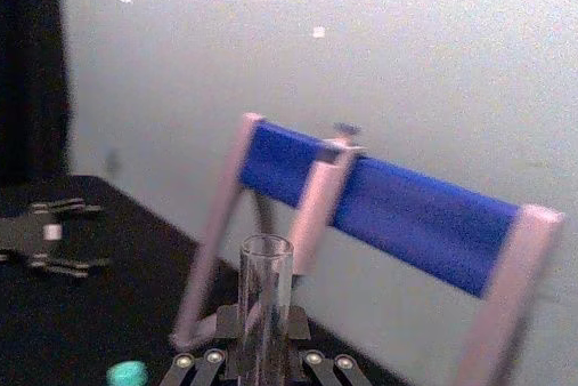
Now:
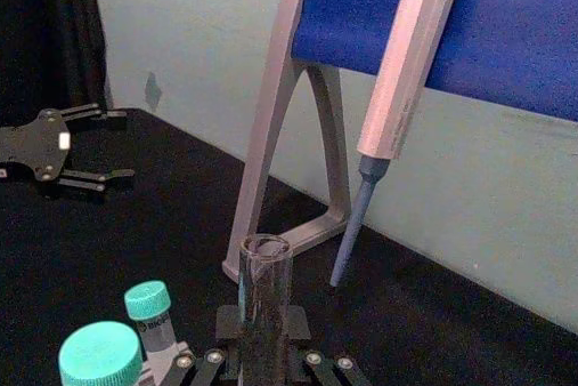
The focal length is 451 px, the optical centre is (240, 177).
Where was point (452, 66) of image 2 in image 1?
[345, 216]
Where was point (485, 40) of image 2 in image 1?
[365, 203]
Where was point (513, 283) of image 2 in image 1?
[396, 361]
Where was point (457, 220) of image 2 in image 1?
[358, 309]
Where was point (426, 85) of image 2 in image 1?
[329, 225]
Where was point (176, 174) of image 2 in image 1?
[133, 248]
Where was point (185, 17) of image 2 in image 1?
[151, 111]
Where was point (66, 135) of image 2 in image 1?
[55, 227]
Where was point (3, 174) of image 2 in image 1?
[3, 258]
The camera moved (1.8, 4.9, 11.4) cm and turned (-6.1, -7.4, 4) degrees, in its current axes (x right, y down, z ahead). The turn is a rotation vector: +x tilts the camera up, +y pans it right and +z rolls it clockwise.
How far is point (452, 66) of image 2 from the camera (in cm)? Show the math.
Same point in image 1: (345, 216)
Lens distortion: small
With the camera's turn undone = (345, 216) rotated by (6.1, 7.4, -4) degrees = (409, 159)
Disparity in y = 159 − 66 = 93 px
Pixels from centre = 159 − 177 = -18 px
Depth = (focal length × move down − pixels from centre × move ahead) / disparity = (451 × 4.9 − (-18) × 11.4) / 93 = (2209.9 − (-205.2)) / 93 = 2415.1 / 93 = 26.0 cm
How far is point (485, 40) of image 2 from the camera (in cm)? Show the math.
Same point in image 1: (365, 203)
Lens distortion: small
With the camera's turn undone = (365, 203) rotated by (6.1, 7.4, -4) degrees = (430, 144)
Disparity in y = 144 − 40 = 104 px
Pixels from centre = 144 − 177 = -33 px
Depth = (focal length × move down − pixels from centre × move ahead) / disparity = (451 × 4.9 − (-33) × 11.4) / 104 = (2209.9 − (-376.2)) / 104 = 2586.1 / 104 = 24.9 cm
